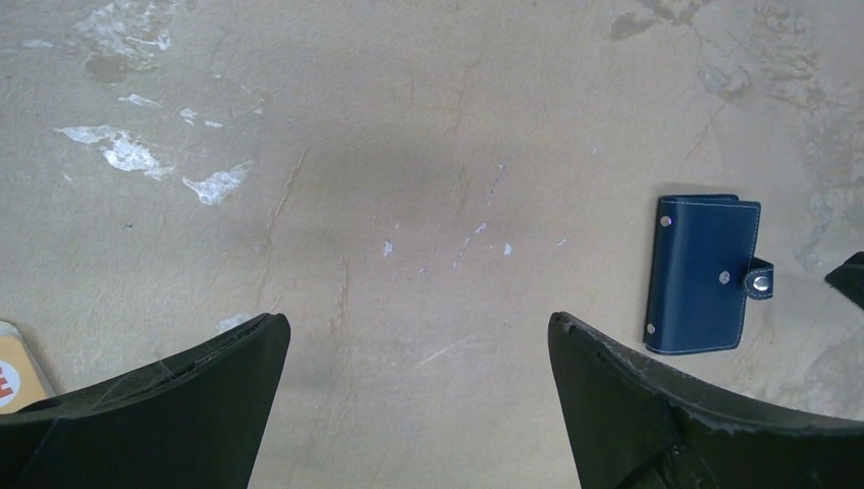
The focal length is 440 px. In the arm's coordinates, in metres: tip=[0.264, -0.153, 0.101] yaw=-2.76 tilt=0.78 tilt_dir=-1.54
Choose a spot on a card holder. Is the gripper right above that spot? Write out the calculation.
Card holder: pixel (705, 273)
Where the gripper would land: (367, 277)
Error right in the image ≈ 0.220 m
Error up in the image ≈ -0.005 m
Image right, in the arm's axes = (cos(yaw), sin(yaw)) = (cos(-2.76), sin(-2.76)) = (-0.928, -0.372)
Image up, in the arm's axes = (-sin(yaw), cos(yaw)) = (0.372, -0.928)
Move = error right × image right + error up × image up = 0.220 × (-0.928, -0.372) + (-0.005) × (0.372, -0.928) = (-0.206, -0.077) m
New position = tip + move = (0.264, -0.153) + (-0.206, -0.077) = (0.058, -0.230) m
Length of the move = √((-0.206)² + (-0.077)²) = 0.220 m
Lined up (within 0.02 m)? 0.220 ≥ 0.02, so no
